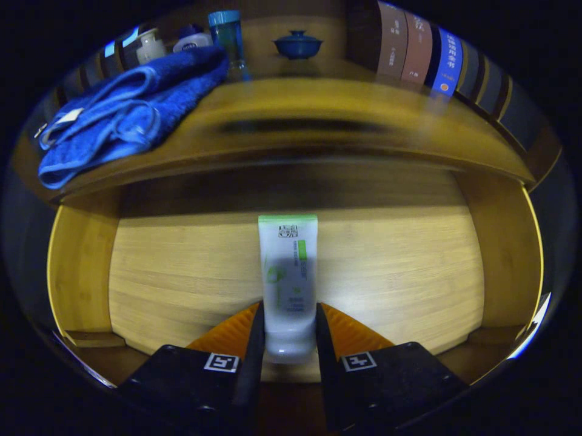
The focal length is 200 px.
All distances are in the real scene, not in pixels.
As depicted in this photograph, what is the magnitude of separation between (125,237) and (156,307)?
0.116 meters

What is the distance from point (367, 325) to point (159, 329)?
0.726ft

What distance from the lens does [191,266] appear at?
0.594 ft

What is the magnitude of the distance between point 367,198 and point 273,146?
5.96 inches

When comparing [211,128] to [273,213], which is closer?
[211,128]

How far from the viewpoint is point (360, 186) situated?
0.688ft

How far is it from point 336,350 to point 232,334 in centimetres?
5.8

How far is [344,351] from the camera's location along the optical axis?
6.9 cm

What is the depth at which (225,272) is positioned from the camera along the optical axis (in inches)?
7.02

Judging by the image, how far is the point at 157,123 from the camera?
0.077 metres

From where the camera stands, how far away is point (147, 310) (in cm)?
15.8

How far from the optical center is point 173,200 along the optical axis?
21.3cm

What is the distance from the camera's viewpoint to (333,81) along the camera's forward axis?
4.94 inches

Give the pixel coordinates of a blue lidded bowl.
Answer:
[296,45]

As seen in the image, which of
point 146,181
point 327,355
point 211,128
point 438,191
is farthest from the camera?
point 146,181

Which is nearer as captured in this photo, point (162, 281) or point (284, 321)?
point (284, 321)

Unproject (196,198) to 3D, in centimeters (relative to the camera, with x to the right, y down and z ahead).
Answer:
(-11.0, -2.6, 21.1)

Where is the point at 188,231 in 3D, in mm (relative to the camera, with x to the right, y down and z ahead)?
(-112, 15, 197)
